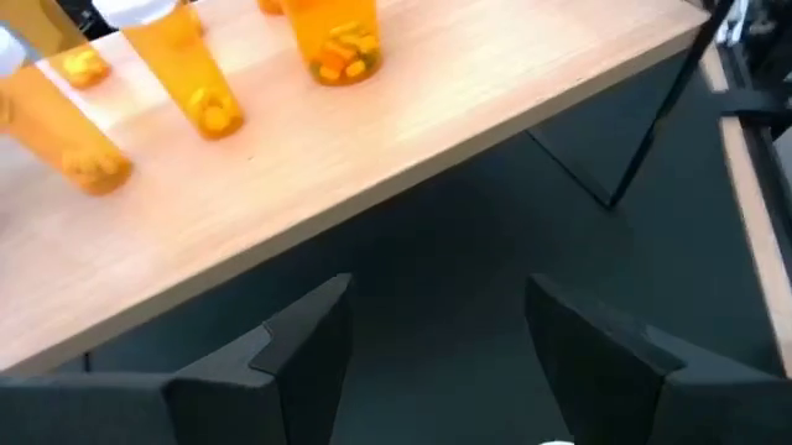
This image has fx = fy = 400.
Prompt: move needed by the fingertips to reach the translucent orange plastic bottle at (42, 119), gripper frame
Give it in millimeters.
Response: left 139, then up 43, then forward 50

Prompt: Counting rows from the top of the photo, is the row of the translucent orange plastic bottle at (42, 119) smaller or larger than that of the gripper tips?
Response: smaller

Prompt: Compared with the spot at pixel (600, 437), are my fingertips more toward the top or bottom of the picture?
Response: top

